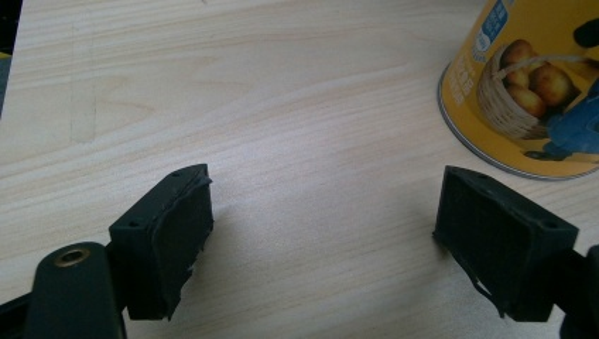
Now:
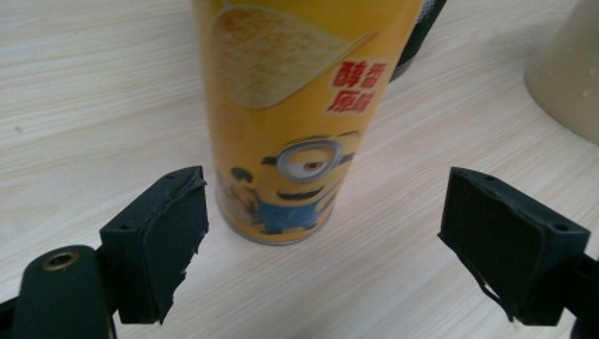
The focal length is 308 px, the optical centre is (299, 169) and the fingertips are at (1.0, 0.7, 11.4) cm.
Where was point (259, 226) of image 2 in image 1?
[533, 143]
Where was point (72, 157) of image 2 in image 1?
[261, 35]
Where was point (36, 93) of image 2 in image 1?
out of view
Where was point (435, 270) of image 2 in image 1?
out of view
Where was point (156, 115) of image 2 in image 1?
[350, 1]
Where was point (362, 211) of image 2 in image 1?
out of view
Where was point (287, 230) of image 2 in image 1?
[568, 157]
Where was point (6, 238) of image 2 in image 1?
[200, 110]
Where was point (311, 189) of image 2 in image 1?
out of view
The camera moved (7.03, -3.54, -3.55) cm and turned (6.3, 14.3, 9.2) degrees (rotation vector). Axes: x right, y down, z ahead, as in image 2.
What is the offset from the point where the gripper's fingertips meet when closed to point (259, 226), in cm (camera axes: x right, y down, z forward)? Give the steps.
In image 1: (533, 143)
Lens distortion: small
Without the rotation = (533, 143) rotated by (-6.3, -14.3, -9.2) degrees = (425, 152)
Shift in x = 425 - 259 = 166 px
Pixels from centre = 425 - 299 = 126 px
Depth = (focal length * move right - pixels from centre * move ahead) / shift = (308 * 7.03 - 126 * (-3.55)) / 166 = (2165.24 - (-447.3)) / 166 = 2612.54 / 166 = 15.7 cm
Right of the camera = (x - centre x) * depth / focal length = (259 - 299) * 15.7 / 308 = -2.0 cm
Down from the camera = (y - centre y) * depth / focal length = (226 - 169) * 15.7 / 308 = 2.9 cm
Offset = (right, down, depth) - fingertips = (-2.0, 2.9, 15.7) - (1.0, 0.7, 11.4) = (-3.0, 2.2, 4.3) cm
If I closed now, would that point be between the fingertips? no
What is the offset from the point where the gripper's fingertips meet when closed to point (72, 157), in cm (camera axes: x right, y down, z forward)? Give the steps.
In image 1: (261, 35)
Lens distortion: small
Without the rotation = (261, 35) rotated by (-6.3, -14.3, -9.2) degrees = (163, 80)
Shift in x = 163 - 72 = 91 px
Pixels from centre = 163 - 299 = -136 px
Depth = (focal length * move right - pixels from centre * move ahead) / shift = (308 * 7.03 - (-136) * (-3.55)) / 91 = (2165.24 - 482.8) / 91 = 1682.44 / 91 = 18.5 cm
Right of the camera ≈ -13.8 cm
Down from the camera ≈ -0.8 cm
Offset = (right, down, depth) - fingertips = (-13.8, -0.8, 18.5) - (1.0, 0.7, 11.4) = (-14.8, -1.5, 7.1) cm
If I closed now, would that point be between the fingertips? no
